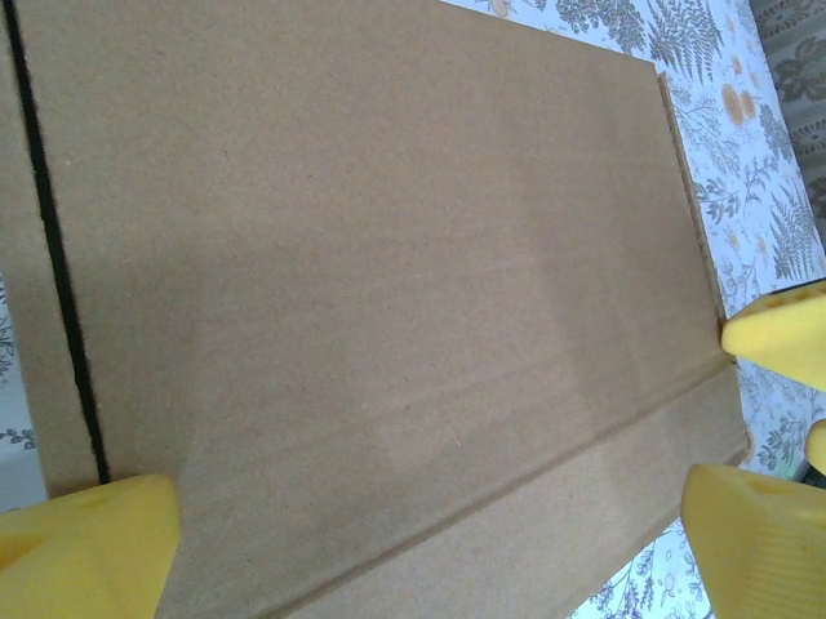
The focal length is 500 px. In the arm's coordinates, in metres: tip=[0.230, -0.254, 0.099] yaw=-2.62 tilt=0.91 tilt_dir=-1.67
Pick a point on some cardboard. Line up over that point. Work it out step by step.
Cardboard: at (396, 308)
Spot straight below the gripper: (337, 481)
Gap right in the image ≈ 0.015 m
Gap up in the image ≈ 0.044 m
Image right, in the arm's axes = (cos(yaw), sin(yaw)) = (cos(-2.62), sin(-2.62)) = (-0.867, -0.498)
Image up, in the arm's axes = (-sin(yaw), cos(yaw)) = (0.498, -0.867)
Move = gap right · image right + gap up · image up = 0.015 · (-0.867, -0.498) + 0.044 · (0.498, -0.867) = (0.009, -0.046) m
New position = tip + move = (0.230, -0.254) + (0.009, -0.046) = (0.239, -0.300) m
Length of the move = √(0.009² + (-0.046)²) = 0.047 m
Lined up already (within 0.02 m)? 0.047 ≥ 0.02, so no
